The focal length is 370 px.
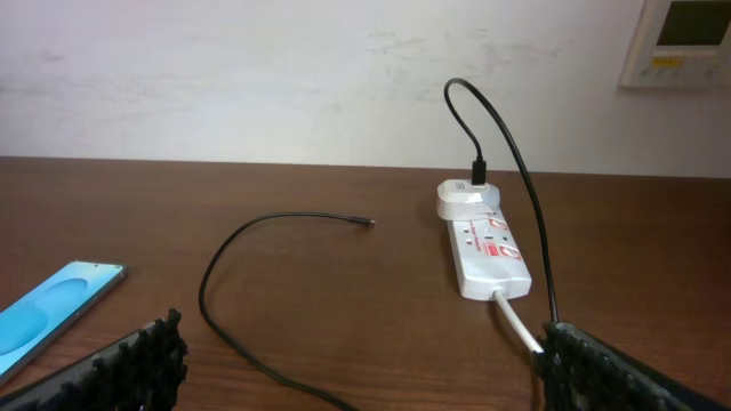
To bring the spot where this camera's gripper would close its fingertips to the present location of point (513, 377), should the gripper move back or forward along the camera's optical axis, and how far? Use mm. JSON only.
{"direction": "forward", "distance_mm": 180}

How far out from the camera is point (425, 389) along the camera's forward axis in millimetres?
267

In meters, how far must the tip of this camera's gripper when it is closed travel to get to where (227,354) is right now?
0.242

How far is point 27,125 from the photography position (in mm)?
641

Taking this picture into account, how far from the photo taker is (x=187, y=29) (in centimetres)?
54.6

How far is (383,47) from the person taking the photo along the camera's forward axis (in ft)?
1.767

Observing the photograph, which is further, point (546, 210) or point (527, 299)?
point (546, 210)

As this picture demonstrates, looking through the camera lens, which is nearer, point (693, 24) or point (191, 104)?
point (693, 24)

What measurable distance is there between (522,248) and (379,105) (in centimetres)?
30.2

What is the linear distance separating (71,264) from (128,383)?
405 mm

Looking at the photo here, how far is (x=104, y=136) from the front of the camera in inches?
25.18

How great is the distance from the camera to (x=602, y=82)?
531 mm

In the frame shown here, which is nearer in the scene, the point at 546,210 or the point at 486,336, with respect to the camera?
the point at 486,336

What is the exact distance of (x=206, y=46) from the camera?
55.5cm

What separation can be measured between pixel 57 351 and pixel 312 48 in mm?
463

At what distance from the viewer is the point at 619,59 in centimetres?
51.4

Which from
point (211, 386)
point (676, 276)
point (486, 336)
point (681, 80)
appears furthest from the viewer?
point (681, 80)

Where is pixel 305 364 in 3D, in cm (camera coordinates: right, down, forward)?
(-4.4, 12.4, 28.6)

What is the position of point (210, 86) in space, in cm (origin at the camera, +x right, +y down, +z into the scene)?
(-24.0, -18.7, 58.3)

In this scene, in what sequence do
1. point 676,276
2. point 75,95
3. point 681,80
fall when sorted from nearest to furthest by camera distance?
point 676,276
point 681,80
point 75,95

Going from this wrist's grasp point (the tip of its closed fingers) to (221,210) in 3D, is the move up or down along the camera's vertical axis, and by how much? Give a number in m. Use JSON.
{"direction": "up", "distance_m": 0.027}

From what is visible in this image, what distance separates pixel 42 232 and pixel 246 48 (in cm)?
36.1

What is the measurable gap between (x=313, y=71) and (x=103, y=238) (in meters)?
0.360

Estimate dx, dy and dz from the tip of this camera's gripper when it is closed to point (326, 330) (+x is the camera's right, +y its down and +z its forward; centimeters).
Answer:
(-3.1, 7.3, 22.1)

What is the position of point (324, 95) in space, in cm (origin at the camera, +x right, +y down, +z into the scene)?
(-5.9, -17.0, 57.8)

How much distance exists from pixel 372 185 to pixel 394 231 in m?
0.130

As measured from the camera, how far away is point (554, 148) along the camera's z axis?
0.584m
